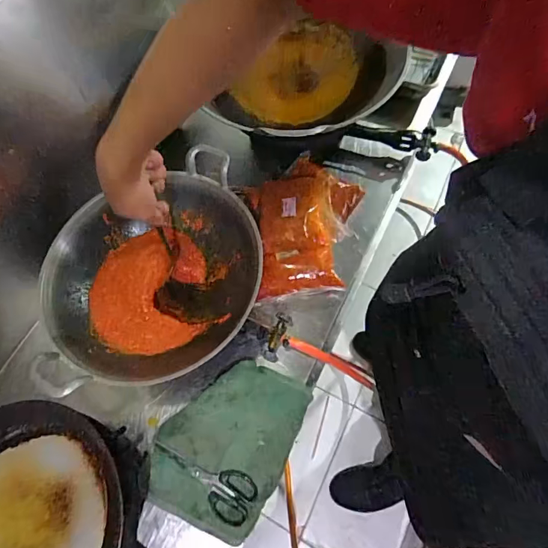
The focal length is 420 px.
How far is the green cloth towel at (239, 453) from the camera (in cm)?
75.0
